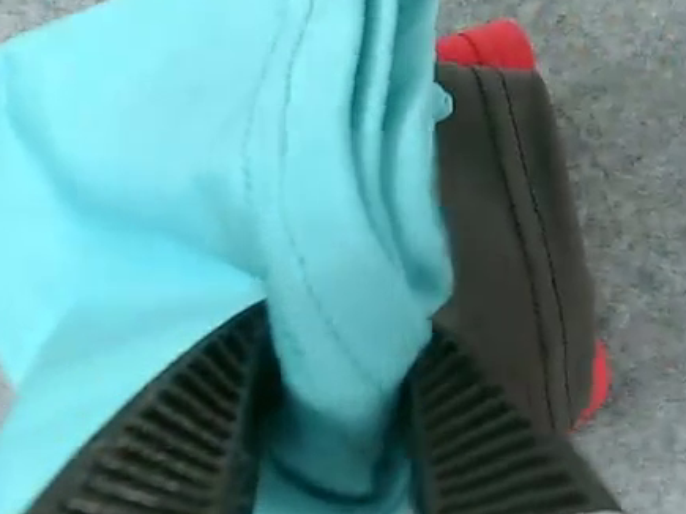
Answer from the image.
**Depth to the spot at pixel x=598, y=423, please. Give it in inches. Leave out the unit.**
10.8

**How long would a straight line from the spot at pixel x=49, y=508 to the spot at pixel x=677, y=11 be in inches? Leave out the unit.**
11.0

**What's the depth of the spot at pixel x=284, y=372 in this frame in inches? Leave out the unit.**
4.9

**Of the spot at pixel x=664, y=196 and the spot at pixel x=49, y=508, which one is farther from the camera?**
spot at pixel x=664, y=196

